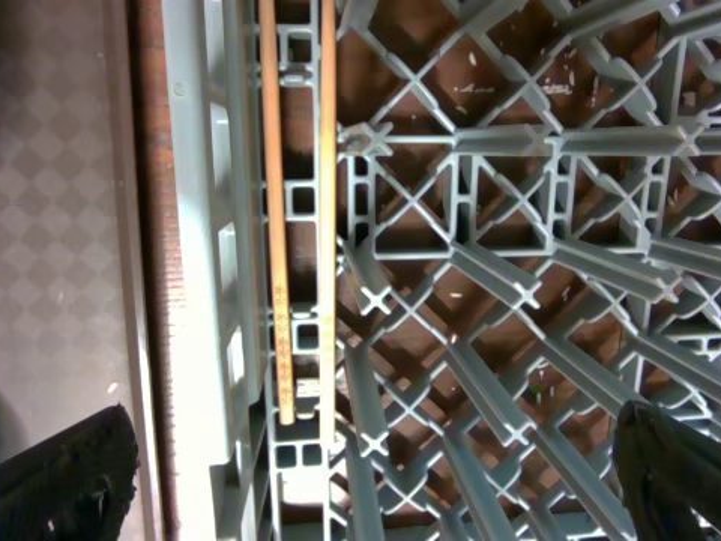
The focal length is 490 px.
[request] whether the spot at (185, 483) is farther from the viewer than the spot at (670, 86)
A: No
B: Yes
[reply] B
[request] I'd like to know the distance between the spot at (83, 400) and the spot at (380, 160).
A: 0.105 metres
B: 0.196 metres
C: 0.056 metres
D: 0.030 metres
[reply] B
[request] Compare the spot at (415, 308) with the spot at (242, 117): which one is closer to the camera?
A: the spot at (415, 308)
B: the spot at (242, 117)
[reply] B
